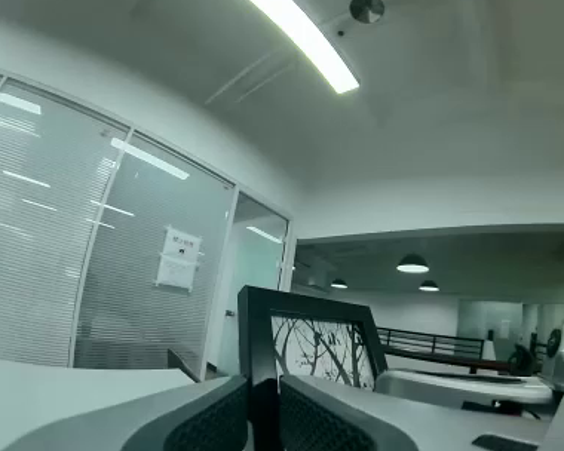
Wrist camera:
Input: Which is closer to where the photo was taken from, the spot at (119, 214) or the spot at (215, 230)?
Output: the spot at (119, 214)
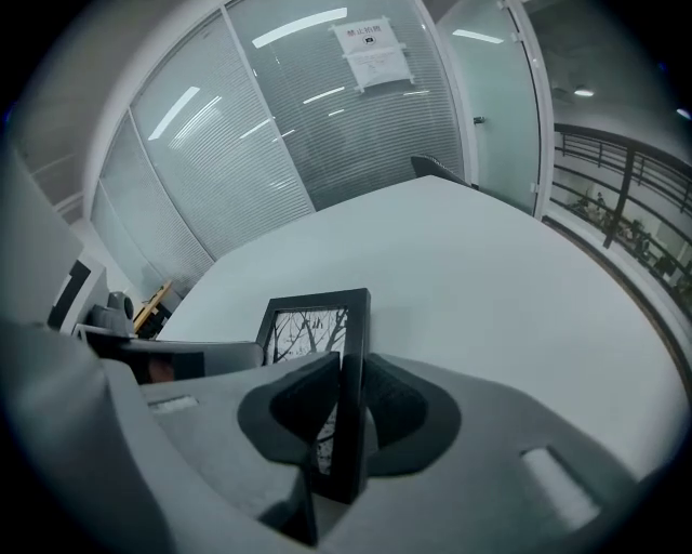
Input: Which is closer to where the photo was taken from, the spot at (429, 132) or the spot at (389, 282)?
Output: the spot at (389, 282)
